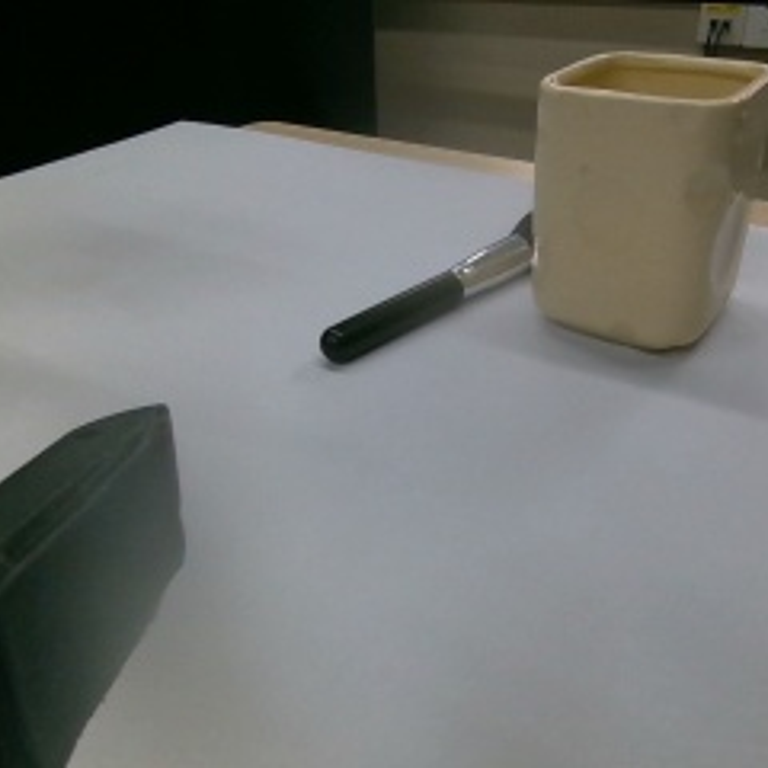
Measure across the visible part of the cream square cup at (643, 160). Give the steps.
True span ~ 13.2 cm
Endpoints: (613, 339), (662, 55)
Span in pixels = sqrt((662 - 613)**2 + (339 - 55)**2) = 288 px
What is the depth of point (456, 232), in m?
0.433
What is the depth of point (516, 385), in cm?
29.6
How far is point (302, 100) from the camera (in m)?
1.294
